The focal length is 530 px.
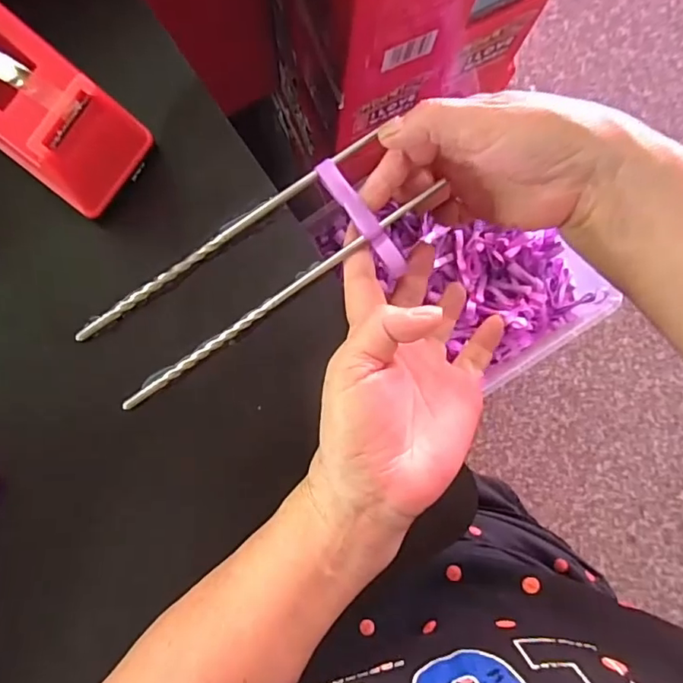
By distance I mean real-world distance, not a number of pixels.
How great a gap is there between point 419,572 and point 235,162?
28.1cm

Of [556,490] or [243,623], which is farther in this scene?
[556,490]

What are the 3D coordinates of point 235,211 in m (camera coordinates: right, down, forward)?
(-0.065, -0.077, 0.319)

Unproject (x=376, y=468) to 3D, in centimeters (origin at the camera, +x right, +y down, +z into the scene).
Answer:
(1.5, 6.0, 24.5)

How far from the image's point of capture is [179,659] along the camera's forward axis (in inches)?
9.38

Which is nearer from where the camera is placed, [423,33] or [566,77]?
[423,33]

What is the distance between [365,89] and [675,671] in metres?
0.46

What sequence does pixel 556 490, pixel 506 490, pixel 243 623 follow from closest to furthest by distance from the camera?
1. pixel 243 623
2. pixel 506 490
3. pixel 556 490

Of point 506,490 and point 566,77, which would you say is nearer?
point 506,490

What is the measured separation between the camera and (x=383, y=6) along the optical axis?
1.298 ft

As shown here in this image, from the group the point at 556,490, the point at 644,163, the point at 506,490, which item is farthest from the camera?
the point at 556,490

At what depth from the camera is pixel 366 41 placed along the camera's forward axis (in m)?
0.43

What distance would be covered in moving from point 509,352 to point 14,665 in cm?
60.9

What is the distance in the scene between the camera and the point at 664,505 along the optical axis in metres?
1.09

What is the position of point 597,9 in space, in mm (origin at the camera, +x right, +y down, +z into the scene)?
(505, -664, 1219)

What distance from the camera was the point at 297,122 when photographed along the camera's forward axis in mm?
783

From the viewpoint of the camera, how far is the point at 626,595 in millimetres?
1066

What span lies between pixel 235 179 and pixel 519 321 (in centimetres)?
46.0

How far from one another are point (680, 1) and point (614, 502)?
3.322ft

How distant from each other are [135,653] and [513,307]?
0.58 meters

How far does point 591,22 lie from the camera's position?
121.3 cm

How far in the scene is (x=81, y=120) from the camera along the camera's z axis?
0.821 feet

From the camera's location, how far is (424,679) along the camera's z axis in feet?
0.74
